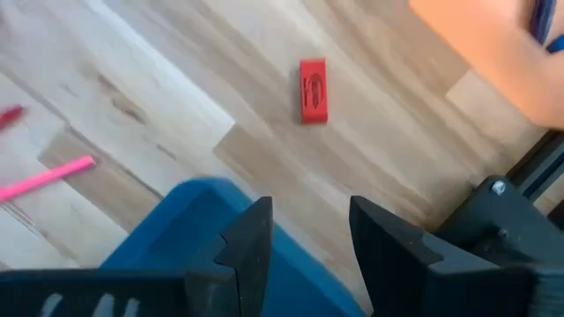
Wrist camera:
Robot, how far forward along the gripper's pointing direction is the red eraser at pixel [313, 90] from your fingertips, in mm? approx. 135 mm
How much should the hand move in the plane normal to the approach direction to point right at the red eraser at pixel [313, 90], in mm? right 10 mm, up 27 mm
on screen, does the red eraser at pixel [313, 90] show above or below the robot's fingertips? above
